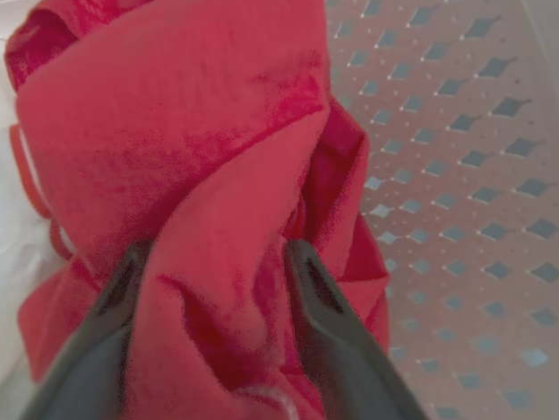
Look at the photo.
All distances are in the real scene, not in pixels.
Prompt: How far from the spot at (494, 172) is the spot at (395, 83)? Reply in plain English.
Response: 1.6 inches

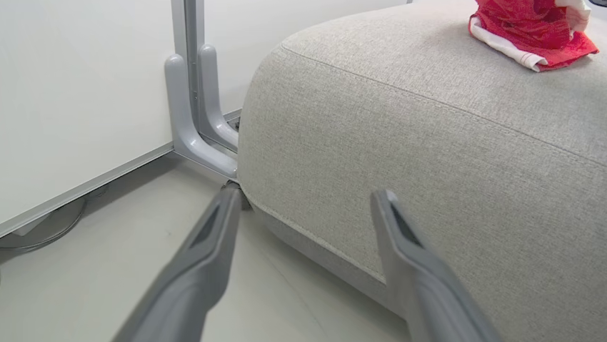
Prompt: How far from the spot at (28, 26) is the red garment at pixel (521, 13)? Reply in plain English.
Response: 21.5 inches

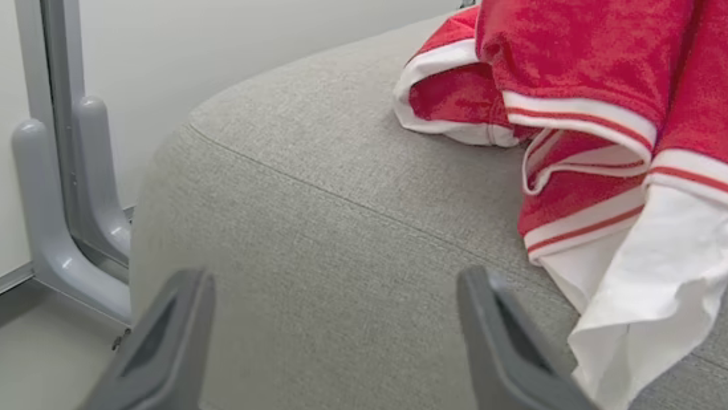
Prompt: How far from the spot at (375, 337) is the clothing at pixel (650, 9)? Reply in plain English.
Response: 8.7 inches

